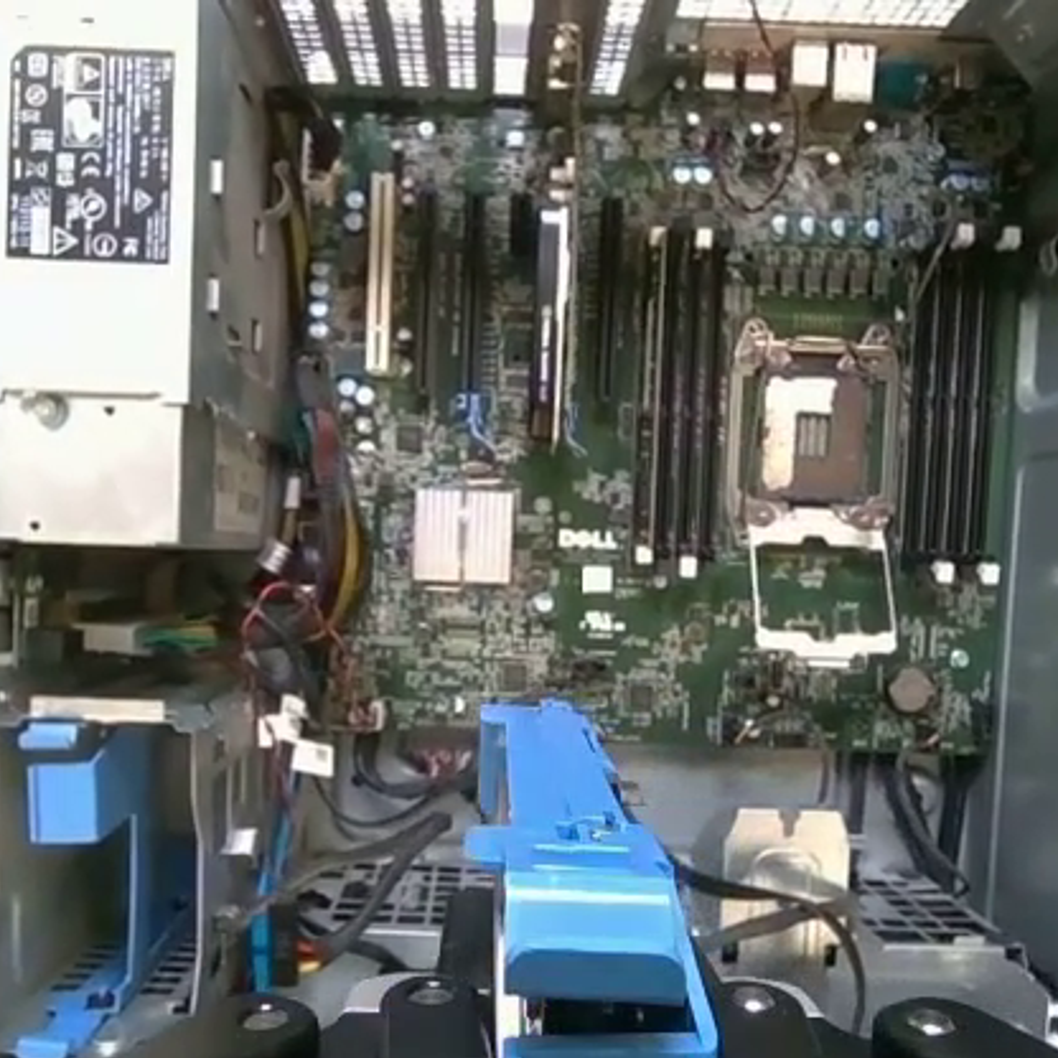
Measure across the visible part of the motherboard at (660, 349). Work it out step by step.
Actual size ≈ 29.5 cm
Opposite edges: (654, 740), (664, 92)
Size in the image = √((664 − 654)² + (740 − 92)²) = 648 px
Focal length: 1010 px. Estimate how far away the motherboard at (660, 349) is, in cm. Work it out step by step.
Depth = focal length × actual size ÷ size in the image = 1010 × 29.5 ÷ 648 = 46.0 cm
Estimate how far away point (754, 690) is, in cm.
47.0
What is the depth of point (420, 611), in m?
0.468
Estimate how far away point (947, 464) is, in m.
0.463
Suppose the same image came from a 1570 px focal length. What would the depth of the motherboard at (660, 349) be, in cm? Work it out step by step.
Depth = focal length × actual size ÷ size in the image = 1570 × 29.5 ÷ 648 = 71.5 cm
